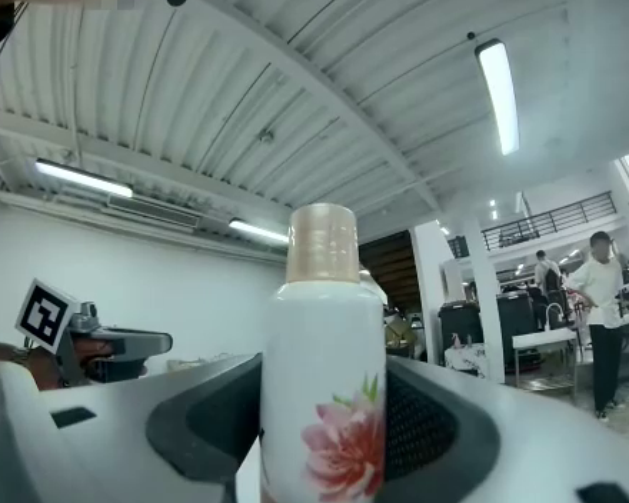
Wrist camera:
Measured in 3D, the distance from the spot at pixel <272, 197> to the spot at pixel <489, 289> is 3.0 m.
The spot at pixel <272, 197> lies at roughly 2.8 m from the camera.
The spot at pixel <489, 273> appears at a camera distance of 2.2 m.
The Euclidean distance from the spot at pixel <176, 286> to the spot at pixel <202, 83> measures 2.9 m.
In this image, the depth of the spot at pixel <455, 303> is roughly 2.7 m.
The spot at pixel <228, 173> sits 2.3 m from the camera.
The camera is separated from the spot at pixel <202, 83> by 1.2 m.
